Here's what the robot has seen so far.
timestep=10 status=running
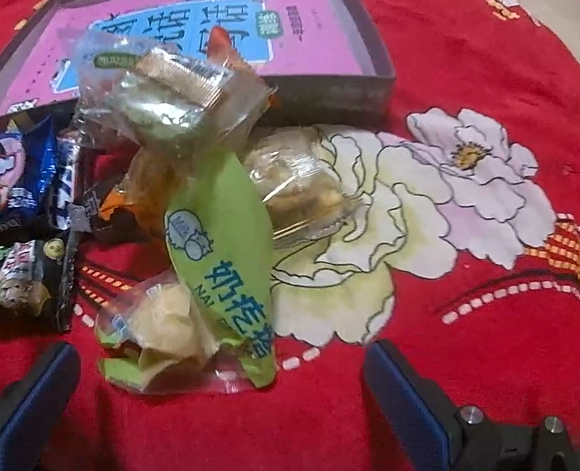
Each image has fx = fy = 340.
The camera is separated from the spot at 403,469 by 10.7 centimeters.
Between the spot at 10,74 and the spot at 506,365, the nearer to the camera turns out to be the spot at 506,365.
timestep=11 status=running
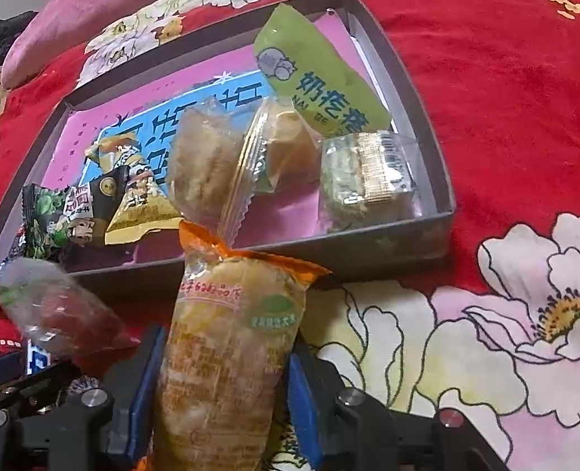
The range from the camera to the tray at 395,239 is 11.2 centimeters.
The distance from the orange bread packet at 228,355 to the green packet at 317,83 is 12.2 centimeters.
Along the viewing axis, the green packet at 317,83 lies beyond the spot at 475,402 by 5.7 centimeters.
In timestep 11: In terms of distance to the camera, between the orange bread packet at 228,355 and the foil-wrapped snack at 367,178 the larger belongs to the foil-wrapped snack.
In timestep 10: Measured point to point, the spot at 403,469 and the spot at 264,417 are 6.2 centimeters apart.
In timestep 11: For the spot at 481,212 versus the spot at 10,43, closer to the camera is the spot at 481,212.
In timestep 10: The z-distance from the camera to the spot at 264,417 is 11.5 centimeters.
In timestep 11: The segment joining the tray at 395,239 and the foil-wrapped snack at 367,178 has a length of 2.5 centimeters.
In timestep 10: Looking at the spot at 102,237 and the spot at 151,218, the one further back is the spot at 102,237.
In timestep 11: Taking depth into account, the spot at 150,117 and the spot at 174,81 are 4.6 centimeters apart.
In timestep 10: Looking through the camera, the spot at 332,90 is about 16.9 centimeters away.
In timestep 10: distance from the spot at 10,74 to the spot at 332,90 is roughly 27.7 centimeters
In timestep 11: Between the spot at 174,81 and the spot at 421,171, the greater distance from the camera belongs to the spot at 174,81.
